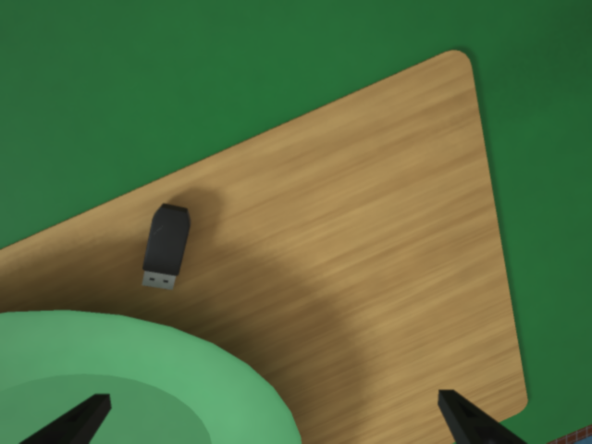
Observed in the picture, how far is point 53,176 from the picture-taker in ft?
0.538

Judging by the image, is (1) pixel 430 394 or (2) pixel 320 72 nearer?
(2) pixel 320 72

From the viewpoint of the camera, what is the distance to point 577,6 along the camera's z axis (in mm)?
177

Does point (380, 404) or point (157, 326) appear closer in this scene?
point (157, 326)

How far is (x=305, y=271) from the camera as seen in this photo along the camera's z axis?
0.204m

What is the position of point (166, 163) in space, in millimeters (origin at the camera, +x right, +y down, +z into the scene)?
(-56, -26, 171)

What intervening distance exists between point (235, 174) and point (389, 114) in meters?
0.076

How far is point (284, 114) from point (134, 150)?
0.066 m

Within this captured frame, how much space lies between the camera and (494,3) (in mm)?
169

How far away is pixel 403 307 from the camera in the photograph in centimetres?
22.6

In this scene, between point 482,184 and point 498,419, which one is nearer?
point 482,184

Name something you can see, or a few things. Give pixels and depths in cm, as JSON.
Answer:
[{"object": "plug", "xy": [166, 246], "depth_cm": 17.5}]

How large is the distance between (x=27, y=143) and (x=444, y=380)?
10.51 inches

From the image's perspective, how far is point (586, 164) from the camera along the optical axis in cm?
21.2

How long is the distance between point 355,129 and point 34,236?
0.493ft

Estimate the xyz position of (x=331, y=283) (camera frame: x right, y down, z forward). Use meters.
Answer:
(0.019, 0.033, 0.210)

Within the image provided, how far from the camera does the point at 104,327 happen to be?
0.566 feet

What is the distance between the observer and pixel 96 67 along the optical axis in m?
0.151
